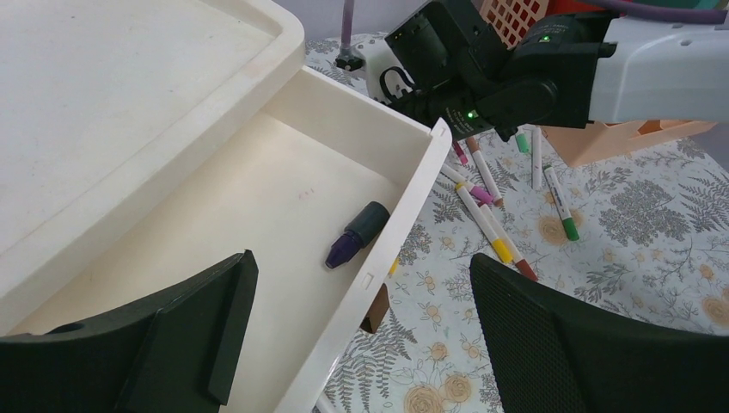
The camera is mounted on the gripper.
Prompt: Let me know the depth of the spot at (186,85). I need it in millimeters.
Response: 225 millimetres.

Prompt: is the spot at (187,132) further away than 400 millimetres from cam
Response: No.

Prompt: Which sits further from the lens, the spot at (306,82) or the spot at (503,204)?
Response: The spot at (503,204).

Prompt: From where this photo was taken, how far away is the spot at (650,87)? I need it in millimeters.
Response: 233 millimetres.

Prompt: Is the spot at (218,61) more than 100 millimetres from where the picture was taken?
Response: Yes.

Prompt: Give me the depth of the spot at (476,272). I need it in millimeters.
Response: 140 millimetres.

